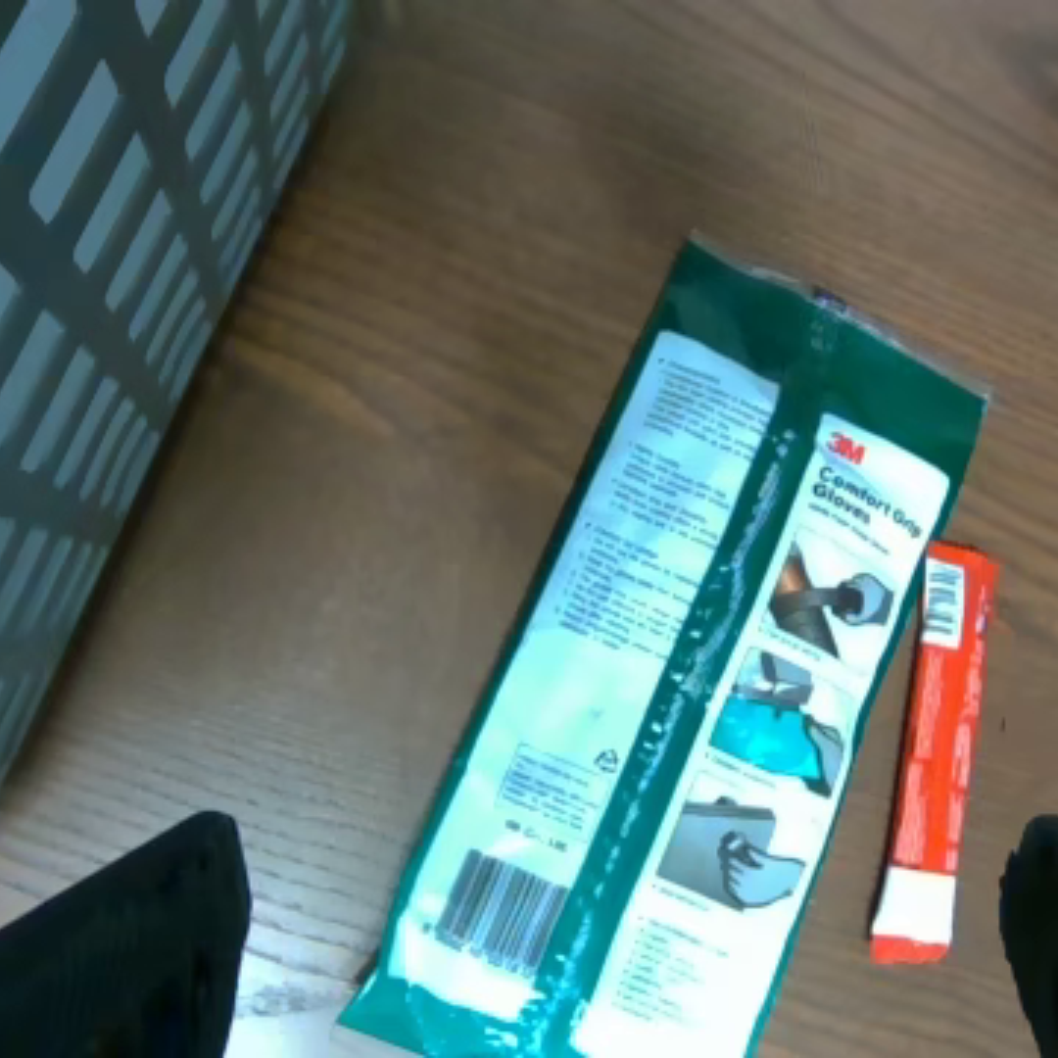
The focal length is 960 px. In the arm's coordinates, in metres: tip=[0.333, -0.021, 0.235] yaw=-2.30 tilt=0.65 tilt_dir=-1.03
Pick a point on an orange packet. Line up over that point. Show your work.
Orange packet: at (959, 571)
Going straight down, the gripper lands at: (455, 731)
Gap right in the picture ≈ 0.192 m
Gap up in the picture ≈ 0.061 m
Picture right, in the arm's axes = (cos(yaw), sin(yaw)) = (cos(-2.30), sin(-2.30)) = (-0.666, -0.746)
Picture up, in the arm's axes = (-sin(yaw), cos(yaw)) = (0.746, -0.666)
Move = gap right × picture right + gap up × picture up = 0.192 × (-0.666, -0.746) + 0.061 × (0.746, -0.666) = (-0.082, -0.184) m
Goal = tip + move = (0.333, -0.021) + (-0.082, -0.184) = (0.251, -0.205) m
Distance to move = √((-0.082)² + (-0.184)²) = 0.201 m
Already lined up (within 0.02 m)? 0.201 ≥ 0.02, so no
